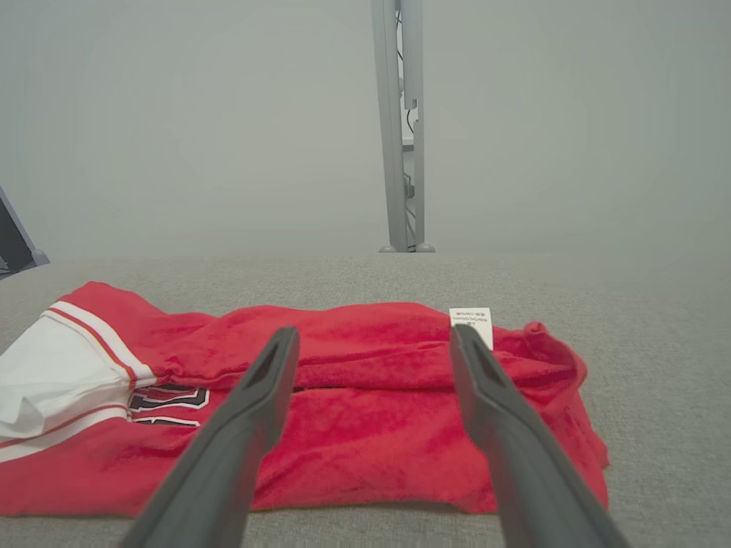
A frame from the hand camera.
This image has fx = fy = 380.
Seen from the camera, the spot at pixel (1, 231) lies at a depth of 156cm.
Seen from the camera, the spot at pixel (248, 61) lies at a depth of 67cm.
Seen from the camera, the spot at pixel (387, 414) lies at a depth of 20cm.
Seen from the camera, the spot at pixel (90, 297) lies at a depth of 30cm.
Seen from the camera, the spot at pixel (198, 55) lies at a depth of 68cm.
Seen from the camera, the spot at pixel (292, 176) lies at a depth of 75cm.
The depth at the spot at pixel (666, 281) is 33cm.
